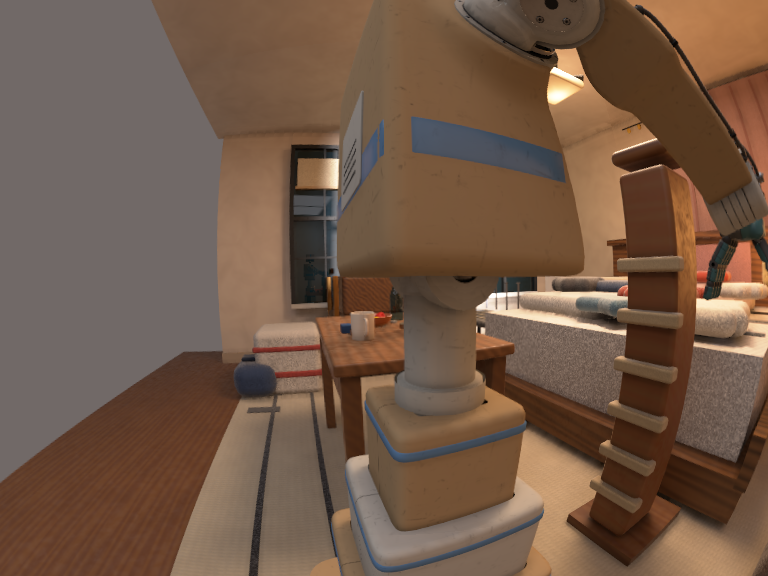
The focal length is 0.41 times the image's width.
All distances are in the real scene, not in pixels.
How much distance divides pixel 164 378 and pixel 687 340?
3.833 metres

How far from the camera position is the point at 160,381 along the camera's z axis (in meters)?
2.514

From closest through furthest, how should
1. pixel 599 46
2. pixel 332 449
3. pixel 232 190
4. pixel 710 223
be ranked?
pixel 599 46, pixel 332 449, pixel 710 223, pixel 232 190

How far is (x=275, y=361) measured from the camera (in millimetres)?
2387

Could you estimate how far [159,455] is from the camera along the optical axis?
1.288 metres

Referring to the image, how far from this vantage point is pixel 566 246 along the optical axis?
0.880 ft

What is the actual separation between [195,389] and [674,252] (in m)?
3.259

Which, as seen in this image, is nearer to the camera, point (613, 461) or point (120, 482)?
point (613, 461)

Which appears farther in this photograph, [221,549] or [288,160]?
[288,160]

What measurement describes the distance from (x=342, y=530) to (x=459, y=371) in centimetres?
41.3

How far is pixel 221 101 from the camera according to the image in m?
2.548

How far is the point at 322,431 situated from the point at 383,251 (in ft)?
6.093

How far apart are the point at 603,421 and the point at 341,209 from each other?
59.77 inches

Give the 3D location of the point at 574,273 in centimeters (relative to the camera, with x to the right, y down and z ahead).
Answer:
(19.8, -1.5, 28.6)

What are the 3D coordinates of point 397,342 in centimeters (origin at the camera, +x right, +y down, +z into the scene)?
(4.8, 19.3, 110.1)

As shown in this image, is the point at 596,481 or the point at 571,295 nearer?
the point at 596,481

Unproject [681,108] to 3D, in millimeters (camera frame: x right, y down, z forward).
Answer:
(305, -184, 180)

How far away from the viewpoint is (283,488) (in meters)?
1.190

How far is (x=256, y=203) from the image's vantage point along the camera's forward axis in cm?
347.5

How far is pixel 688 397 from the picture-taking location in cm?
77.6

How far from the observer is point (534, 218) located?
0.256m

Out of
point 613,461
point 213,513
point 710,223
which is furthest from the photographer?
point 710,223

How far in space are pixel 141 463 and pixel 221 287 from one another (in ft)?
8.213
